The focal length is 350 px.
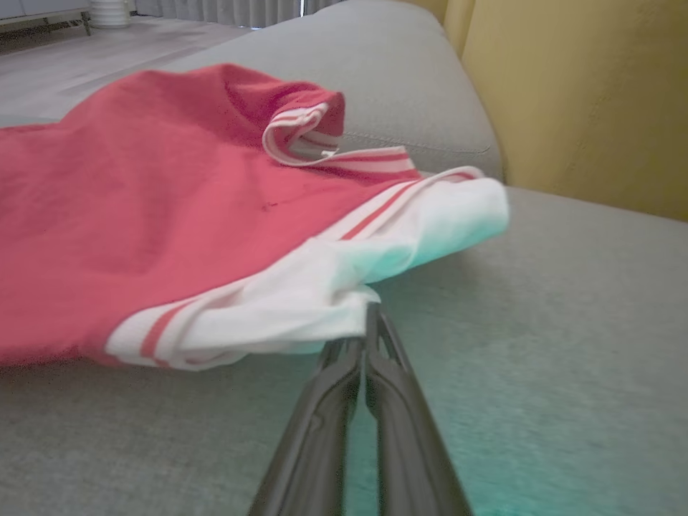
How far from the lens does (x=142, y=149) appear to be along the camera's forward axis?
0.589 ft

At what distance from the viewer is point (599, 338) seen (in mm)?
140

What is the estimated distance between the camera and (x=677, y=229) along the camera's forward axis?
0.843ft

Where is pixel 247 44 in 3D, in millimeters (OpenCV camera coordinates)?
(-179, -397, 692)

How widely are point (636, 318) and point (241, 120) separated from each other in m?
0.238

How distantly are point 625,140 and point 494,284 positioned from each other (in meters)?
0.309

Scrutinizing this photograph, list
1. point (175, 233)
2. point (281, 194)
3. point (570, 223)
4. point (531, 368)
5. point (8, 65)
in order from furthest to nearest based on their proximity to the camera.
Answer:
point (8, 65) > point (570, 223) > point (281, 194) > point (175, 233) > point (531, 368)

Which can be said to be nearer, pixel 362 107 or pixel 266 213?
pixel 266 213

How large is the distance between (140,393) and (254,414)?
36 millimetres

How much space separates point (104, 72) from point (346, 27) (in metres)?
1.479

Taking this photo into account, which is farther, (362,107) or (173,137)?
(362,107)

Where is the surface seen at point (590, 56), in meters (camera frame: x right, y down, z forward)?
(0.247, -0.203, 0.353)

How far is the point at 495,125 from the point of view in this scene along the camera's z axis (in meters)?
0.613

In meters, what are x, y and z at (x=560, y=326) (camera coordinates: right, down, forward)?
(0.092, 0.029, 0.143)

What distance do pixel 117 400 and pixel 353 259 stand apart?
0.083m

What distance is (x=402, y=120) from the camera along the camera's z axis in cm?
46.5

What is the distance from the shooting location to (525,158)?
0.462 m

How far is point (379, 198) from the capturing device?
5.86 inches

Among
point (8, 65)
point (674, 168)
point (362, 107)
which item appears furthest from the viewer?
point (8, 65)

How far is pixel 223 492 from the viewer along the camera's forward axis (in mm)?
87

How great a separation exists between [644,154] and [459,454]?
398 mm

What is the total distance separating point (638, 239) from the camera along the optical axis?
22.5 cm

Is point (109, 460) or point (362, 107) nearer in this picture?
point (109, 460)
